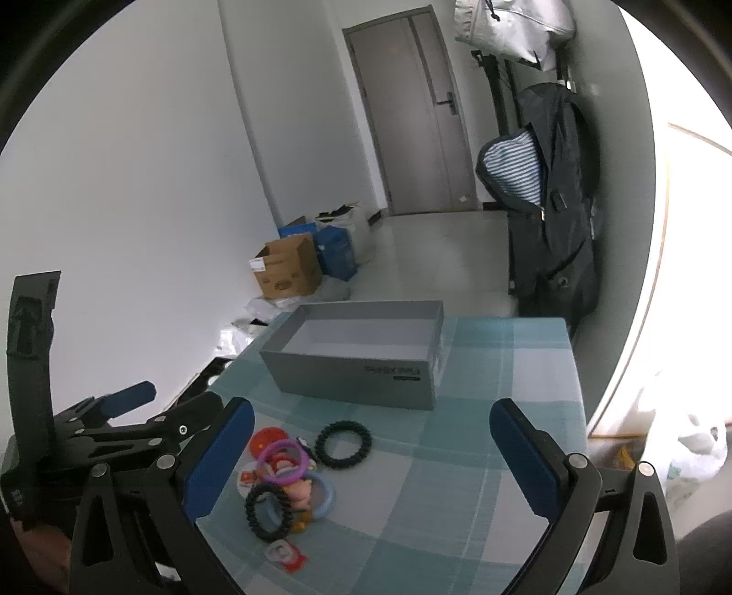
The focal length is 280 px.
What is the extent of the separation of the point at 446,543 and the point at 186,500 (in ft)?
0.556

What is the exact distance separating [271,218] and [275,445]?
1331 mm

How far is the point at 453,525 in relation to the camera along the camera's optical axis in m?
0.152

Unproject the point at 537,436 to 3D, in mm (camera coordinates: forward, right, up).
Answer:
(73, 51, -38)

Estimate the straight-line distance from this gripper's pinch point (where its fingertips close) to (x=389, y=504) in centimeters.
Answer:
11.5

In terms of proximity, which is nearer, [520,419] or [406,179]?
[520,419]

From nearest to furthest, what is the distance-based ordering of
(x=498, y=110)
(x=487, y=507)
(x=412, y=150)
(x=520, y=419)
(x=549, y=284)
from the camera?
(x=520, y=419), (x=487, y=507), (x=549, y=284), (x=498, y=110), (x=412, y=150)

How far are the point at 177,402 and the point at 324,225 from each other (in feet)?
3.793

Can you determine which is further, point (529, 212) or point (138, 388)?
point (529, 212)

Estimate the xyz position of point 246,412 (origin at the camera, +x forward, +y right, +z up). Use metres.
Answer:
(0.095, -0.048, -0.036)

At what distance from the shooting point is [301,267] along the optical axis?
1.145m

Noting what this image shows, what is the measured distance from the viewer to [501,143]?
14.48 inches

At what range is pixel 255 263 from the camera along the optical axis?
3.758 ft

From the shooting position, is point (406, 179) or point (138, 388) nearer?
point (138, 388)

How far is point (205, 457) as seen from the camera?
0.210 ft

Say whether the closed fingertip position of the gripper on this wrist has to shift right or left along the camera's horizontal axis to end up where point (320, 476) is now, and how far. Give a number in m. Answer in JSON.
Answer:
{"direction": "left", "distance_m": 0.045}

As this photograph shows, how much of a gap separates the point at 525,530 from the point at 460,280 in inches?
49.07

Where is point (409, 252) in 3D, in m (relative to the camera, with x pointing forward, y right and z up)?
(1.722, 0.216, 0.405)

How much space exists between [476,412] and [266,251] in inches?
49.32

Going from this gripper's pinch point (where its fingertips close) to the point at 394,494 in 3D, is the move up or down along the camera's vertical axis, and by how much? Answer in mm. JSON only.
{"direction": "down", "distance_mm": 99}

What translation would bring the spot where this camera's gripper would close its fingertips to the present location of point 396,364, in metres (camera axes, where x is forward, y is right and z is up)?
(0.098, 0.017, -0.002)

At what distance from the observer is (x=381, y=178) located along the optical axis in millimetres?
2364

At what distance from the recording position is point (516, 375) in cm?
25.3

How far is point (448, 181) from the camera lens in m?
2.196

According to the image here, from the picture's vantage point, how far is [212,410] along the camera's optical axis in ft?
0.450

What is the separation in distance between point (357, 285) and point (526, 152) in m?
1.168

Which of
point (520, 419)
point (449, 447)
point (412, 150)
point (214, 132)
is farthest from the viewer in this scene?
point (412, 150)
